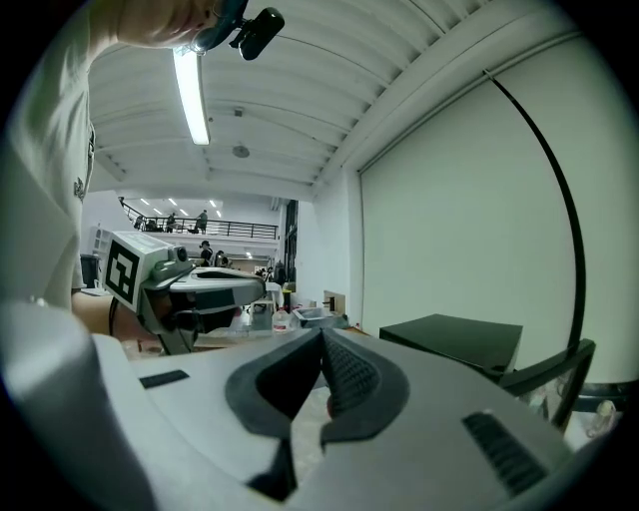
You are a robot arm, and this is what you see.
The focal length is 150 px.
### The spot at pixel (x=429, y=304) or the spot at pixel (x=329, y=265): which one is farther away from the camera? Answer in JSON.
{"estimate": "spot at pixel (x=329, y=265)"}

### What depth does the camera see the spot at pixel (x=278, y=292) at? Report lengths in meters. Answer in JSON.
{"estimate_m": 2.75}

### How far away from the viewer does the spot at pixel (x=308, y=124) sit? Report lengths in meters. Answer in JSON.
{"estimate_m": 1.48}

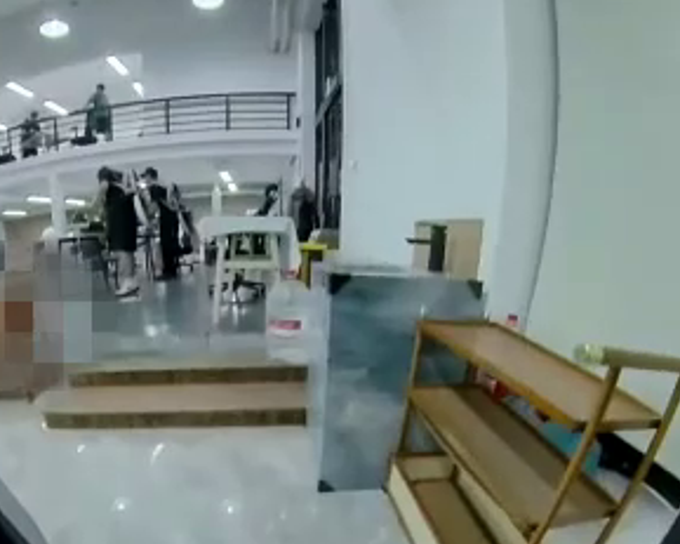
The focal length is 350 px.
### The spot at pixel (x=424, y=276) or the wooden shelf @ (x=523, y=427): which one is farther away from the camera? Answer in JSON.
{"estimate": "spot at pixel (x=424, y=276)"}

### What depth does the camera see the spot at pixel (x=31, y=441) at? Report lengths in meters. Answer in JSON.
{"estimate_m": 1.27}

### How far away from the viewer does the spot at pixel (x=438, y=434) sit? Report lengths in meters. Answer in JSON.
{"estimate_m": 0.91}

